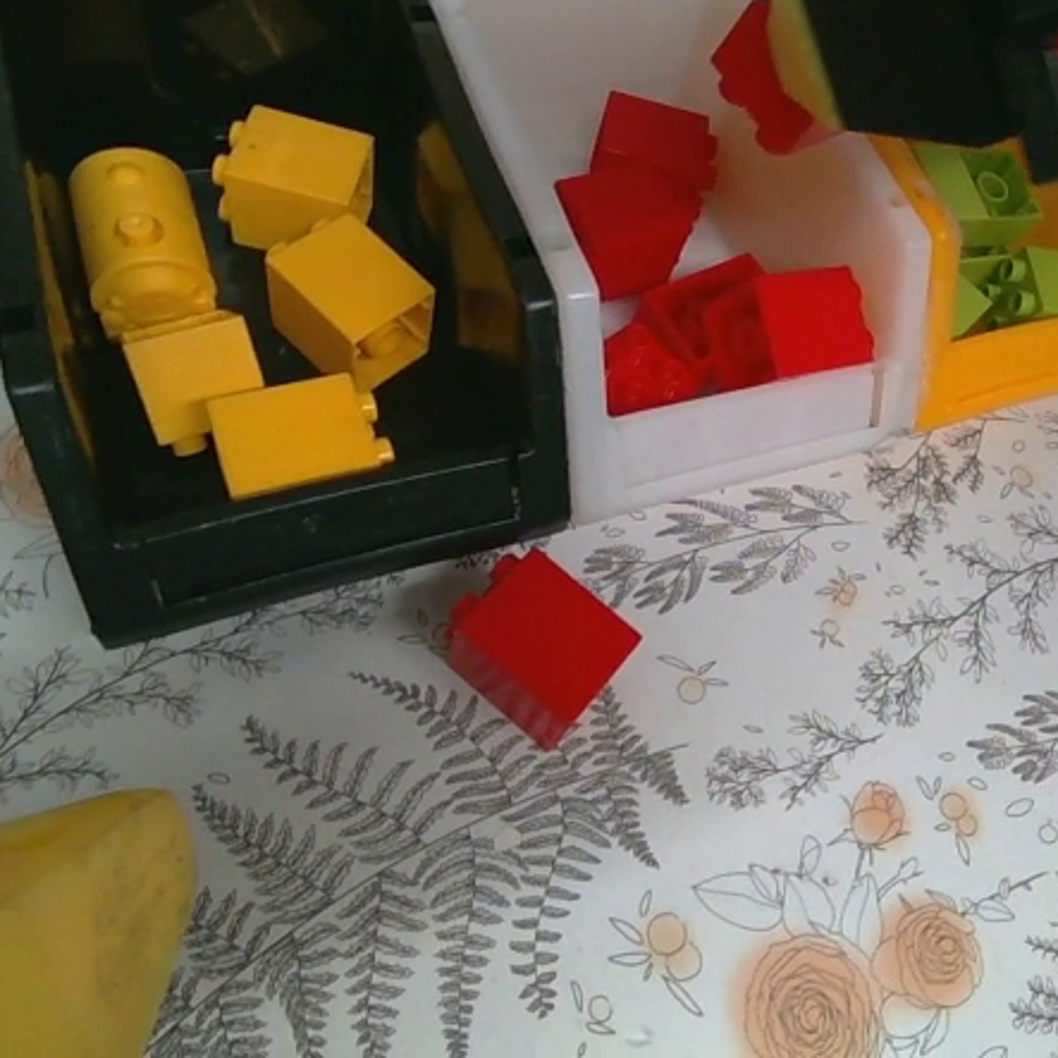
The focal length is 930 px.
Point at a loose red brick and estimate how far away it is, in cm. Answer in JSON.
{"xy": [543, 641], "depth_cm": 23.9}
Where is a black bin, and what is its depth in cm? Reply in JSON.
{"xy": [292, 536], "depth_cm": 22.6}
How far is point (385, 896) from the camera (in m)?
0.230
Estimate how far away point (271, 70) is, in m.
0.288
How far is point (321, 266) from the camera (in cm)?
27.0
